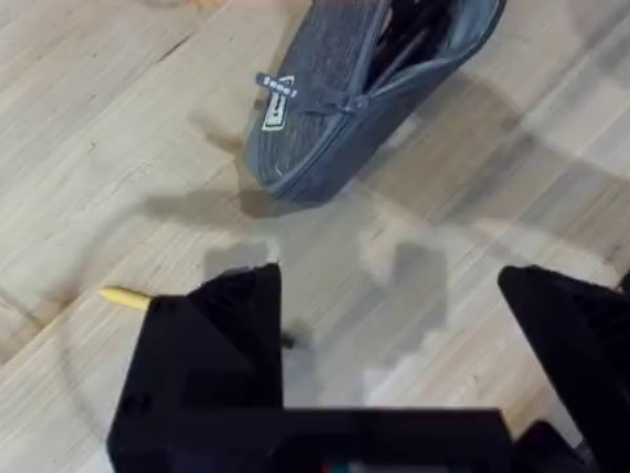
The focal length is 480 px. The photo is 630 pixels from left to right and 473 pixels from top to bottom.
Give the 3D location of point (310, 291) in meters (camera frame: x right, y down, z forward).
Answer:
(-0.004, 0.042, 0.369)

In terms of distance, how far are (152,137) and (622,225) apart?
0.389 m

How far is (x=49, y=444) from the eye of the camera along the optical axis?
33.1 centimetres

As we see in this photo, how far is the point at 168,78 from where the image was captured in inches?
14.05

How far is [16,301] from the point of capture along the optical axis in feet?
1.088

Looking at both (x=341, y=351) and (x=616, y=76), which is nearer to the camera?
(x=341, y=351)

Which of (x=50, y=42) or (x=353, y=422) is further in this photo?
(x=50, y=42)

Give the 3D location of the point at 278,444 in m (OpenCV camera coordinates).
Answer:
(-0.007, 0.038, 0.087)

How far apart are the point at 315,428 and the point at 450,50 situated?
28.1cm

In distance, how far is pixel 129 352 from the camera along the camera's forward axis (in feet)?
1.127

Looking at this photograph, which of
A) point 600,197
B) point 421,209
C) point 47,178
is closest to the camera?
point 47,178

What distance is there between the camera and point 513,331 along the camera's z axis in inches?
15.59

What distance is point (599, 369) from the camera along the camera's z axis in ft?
0.402

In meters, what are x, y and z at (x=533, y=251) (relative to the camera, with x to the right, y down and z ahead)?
(0.177, 0.012, 0.402)

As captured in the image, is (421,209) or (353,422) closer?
(353,422)

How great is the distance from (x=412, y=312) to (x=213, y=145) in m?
0.202

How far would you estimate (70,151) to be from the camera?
0.342 metres

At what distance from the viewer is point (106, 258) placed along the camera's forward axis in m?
0.344

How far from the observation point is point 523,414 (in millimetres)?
394

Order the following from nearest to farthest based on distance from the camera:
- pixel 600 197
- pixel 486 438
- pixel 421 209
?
1. pixel 486 438
2. pixel 421 209
3. pixel 600 197

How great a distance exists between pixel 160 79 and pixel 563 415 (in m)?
0.416

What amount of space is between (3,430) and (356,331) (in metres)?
0.267

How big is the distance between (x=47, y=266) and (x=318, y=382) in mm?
219
